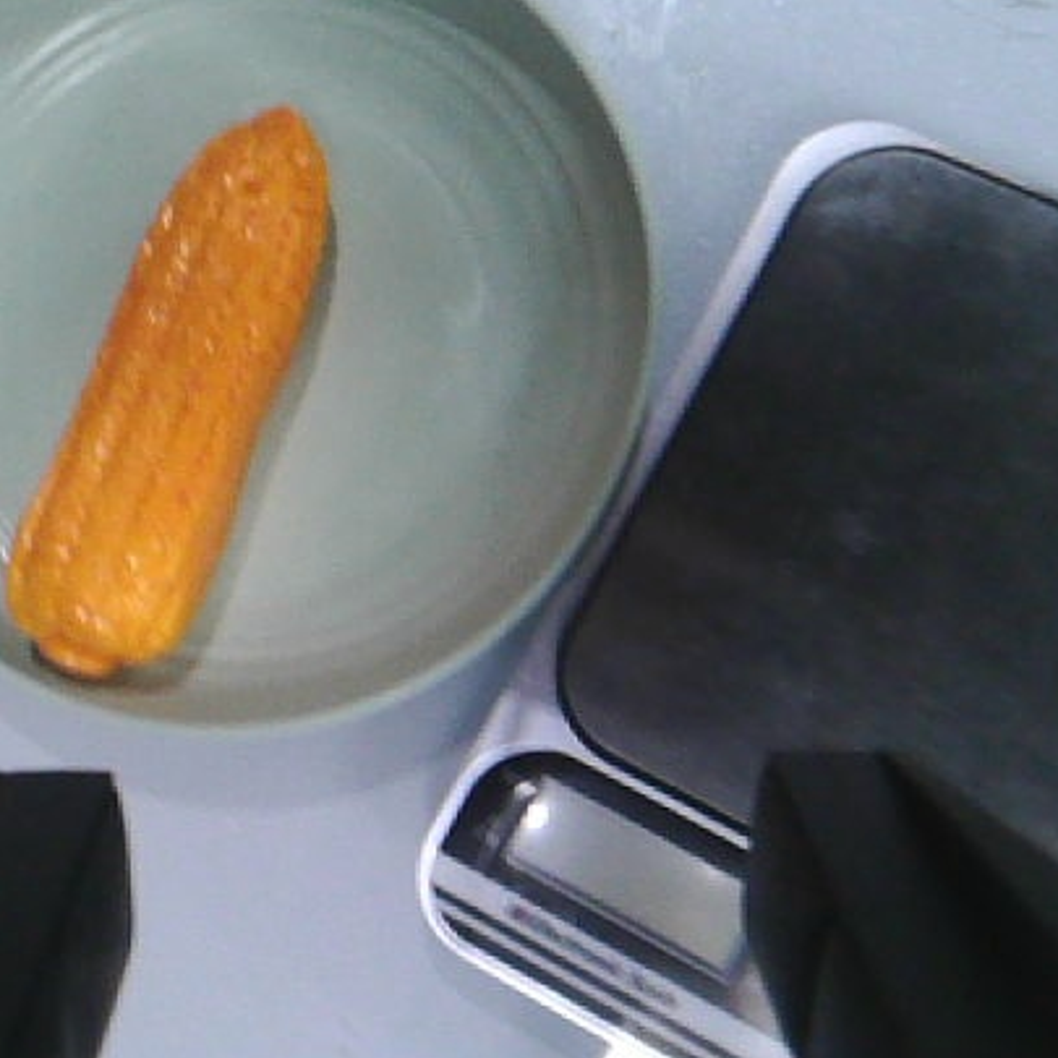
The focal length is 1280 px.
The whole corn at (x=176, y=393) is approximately 4.0 cm in width.
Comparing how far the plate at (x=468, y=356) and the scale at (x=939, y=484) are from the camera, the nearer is the scale.
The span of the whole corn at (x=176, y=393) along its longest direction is 13.4 cm.
